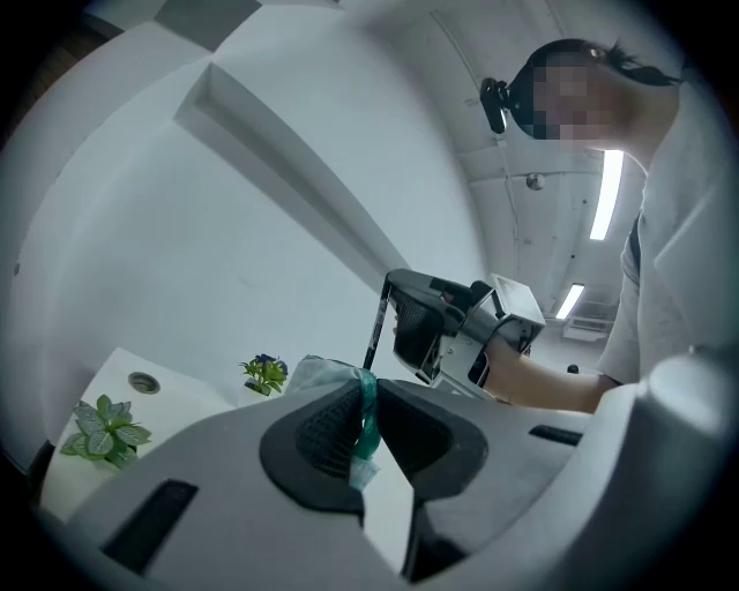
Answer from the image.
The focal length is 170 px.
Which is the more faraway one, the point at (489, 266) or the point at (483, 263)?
the point at (489, 266)
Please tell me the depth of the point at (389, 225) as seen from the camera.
733 mm
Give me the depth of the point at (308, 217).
633 mm
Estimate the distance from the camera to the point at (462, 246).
1510 mm
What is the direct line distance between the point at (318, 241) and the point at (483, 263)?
2551 mm
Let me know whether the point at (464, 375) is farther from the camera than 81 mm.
yes
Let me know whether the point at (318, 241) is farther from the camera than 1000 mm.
no
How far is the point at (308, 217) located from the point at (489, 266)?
3176 mm
